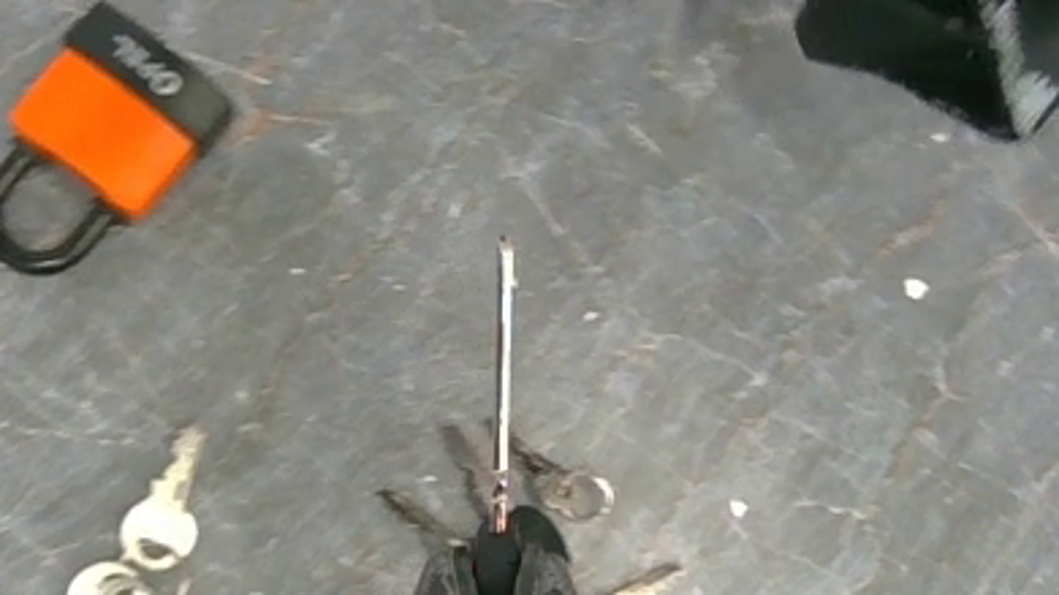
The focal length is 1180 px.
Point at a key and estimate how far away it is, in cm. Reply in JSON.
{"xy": [158, 528], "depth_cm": 31.6}
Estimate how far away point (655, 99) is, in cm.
37.3
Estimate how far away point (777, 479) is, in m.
0.36
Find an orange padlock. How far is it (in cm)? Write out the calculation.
Pixel: (120, 115)
Edge pixels: (24, 96), (148, 210)
Size in the image = sqrt((148 - 24)^2 + (210 - 96)^2) = 168 px
True size ≈ 4.4 cm
Depth = focal length * true size / size in the image = 1180 * 4.4 / 168 = 30.9 cm
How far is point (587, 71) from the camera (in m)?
0.37
